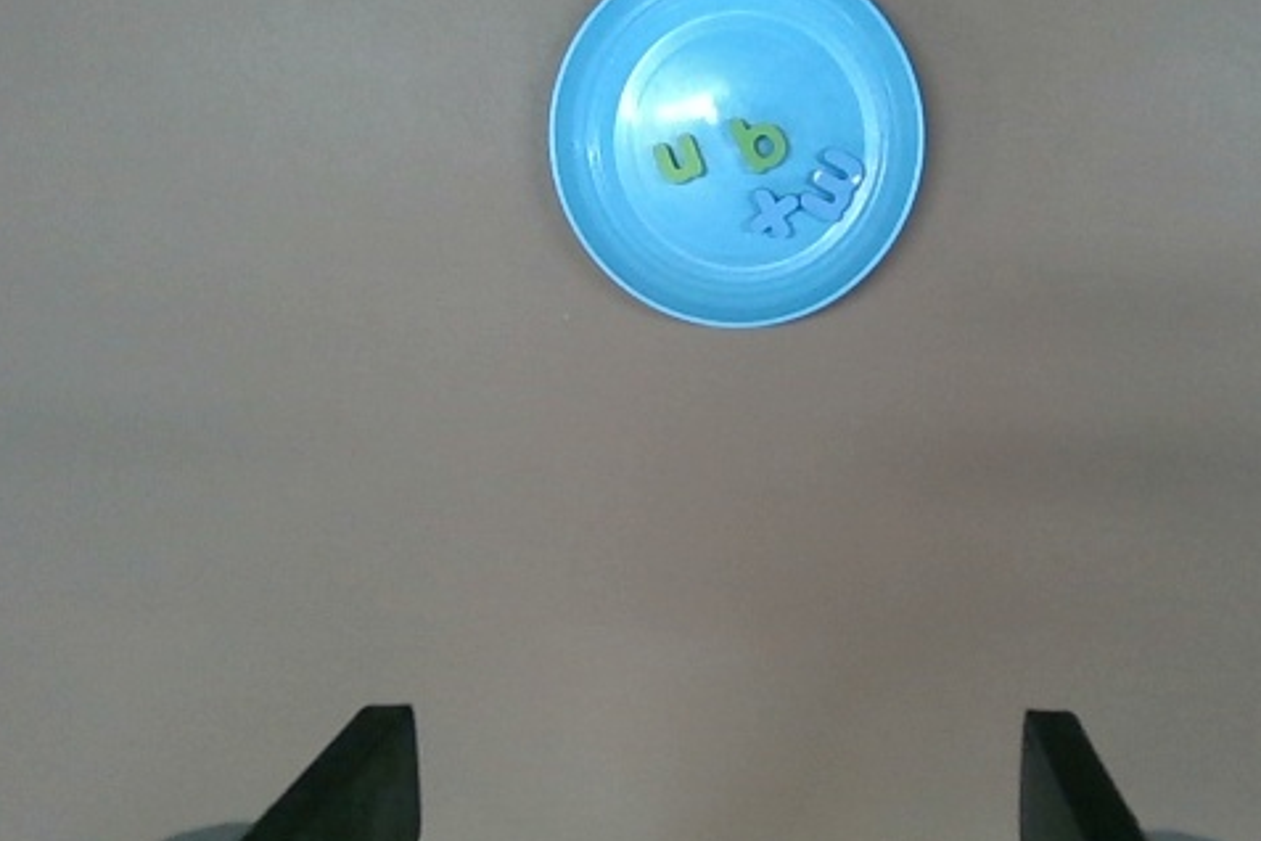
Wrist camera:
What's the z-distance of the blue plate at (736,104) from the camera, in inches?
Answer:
About 22 inches from the camera.
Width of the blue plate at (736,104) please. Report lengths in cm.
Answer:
20 centimeters wide.
